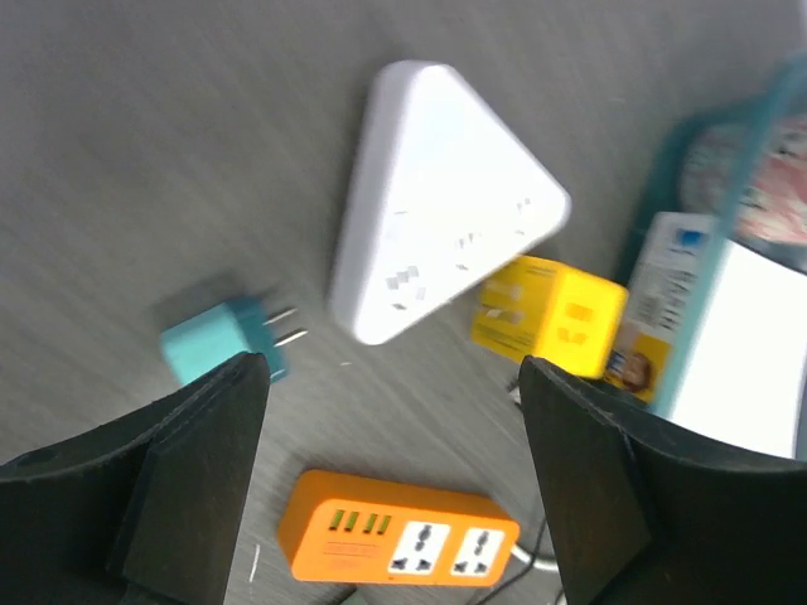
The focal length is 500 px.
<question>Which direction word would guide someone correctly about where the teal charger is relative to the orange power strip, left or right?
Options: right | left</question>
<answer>left</answer>
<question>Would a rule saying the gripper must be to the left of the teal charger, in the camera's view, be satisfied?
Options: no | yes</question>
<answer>no</answer>
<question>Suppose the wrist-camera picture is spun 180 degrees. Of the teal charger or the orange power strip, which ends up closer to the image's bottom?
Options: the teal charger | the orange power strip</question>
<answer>the teal charger</answer>
